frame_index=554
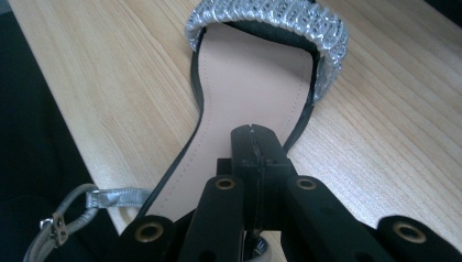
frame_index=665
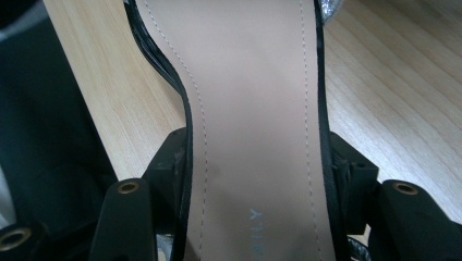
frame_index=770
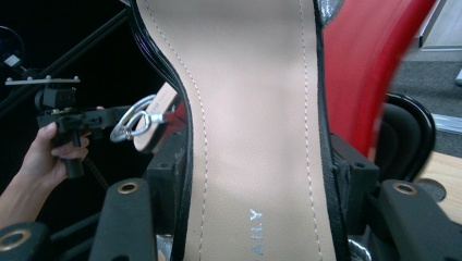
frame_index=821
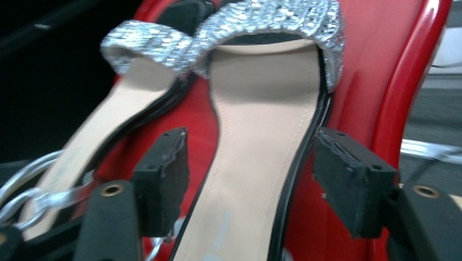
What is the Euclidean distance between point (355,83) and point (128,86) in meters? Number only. 0.191
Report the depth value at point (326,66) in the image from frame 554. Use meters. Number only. 0.127
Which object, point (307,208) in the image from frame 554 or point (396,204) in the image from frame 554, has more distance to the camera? point (396,204) in the image from frame 554
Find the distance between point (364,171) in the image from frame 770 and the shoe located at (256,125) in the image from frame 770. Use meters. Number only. 0.034
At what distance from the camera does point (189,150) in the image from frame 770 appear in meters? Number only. 0.075
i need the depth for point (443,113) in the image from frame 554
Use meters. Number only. 0.147
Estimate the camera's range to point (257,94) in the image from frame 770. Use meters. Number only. 0.082
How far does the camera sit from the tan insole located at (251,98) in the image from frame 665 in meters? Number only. 0.083
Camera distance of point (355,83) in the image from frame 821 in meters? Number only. 0.138
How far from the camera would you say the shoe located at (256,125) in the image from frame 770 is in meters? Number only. 0.080
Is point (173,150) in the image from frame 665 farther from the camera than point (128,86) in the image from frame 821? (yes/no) no
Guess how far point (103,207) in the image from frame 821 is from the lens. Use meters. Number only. 0.060
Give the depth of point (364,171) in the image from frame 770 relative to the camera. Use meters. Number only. 0.065
